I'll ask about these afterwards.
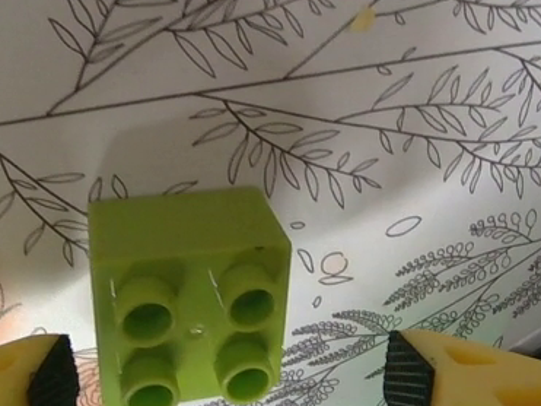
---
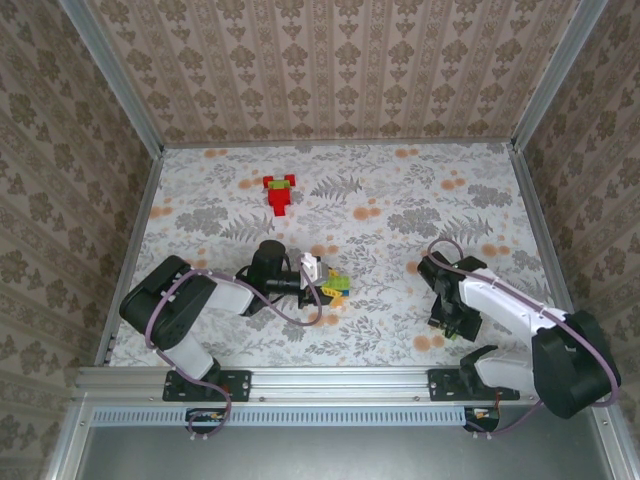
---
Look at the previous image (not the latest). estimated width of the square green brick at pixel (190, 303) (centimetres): 3.1
